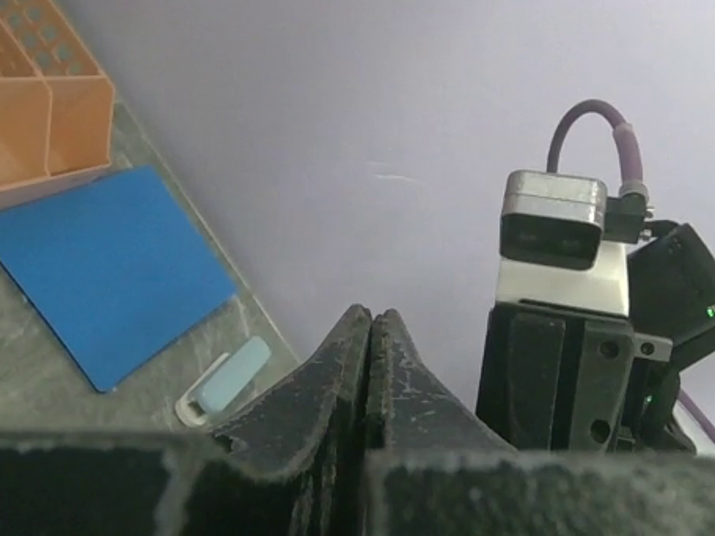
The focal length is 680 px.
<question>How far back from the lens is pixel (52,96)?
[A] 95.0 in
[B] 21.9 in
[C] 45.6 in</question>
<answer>[B] 21.9 in</answer>
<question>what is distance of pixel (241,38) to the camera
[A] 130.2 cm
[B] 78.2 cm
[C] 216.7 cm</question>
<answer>[B] 78.2 cm</answer>
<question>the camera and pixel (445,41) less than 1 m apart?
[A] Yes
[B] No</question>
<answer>[A] Yes</answer>
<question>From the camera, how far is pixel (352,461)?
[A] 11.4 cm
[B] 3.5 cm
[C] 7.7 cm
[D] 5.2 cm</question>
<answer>[C] 7.7 cm</answer>
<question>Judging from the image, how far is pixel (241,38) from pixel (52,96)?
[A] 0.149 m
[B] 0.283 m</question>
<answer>[B] 0.283 m</answer>
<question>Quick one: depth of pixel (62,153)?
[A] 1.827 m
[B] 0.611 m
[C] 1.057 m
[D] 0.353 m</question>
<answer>[B] 0.611 m</answer>
